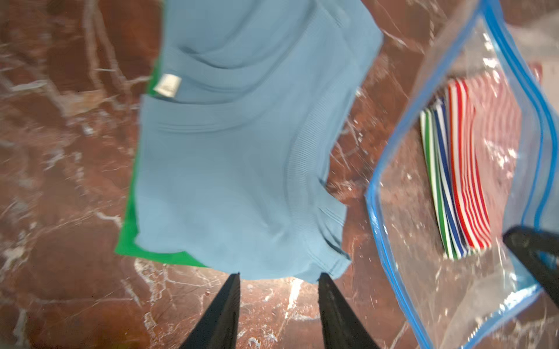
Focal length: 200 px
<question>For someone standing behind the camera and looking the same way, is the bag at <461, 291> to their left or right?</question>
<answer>Right</answer>
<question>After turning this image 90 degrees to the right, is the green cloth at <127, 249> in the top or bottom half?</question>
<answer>Top</answer>
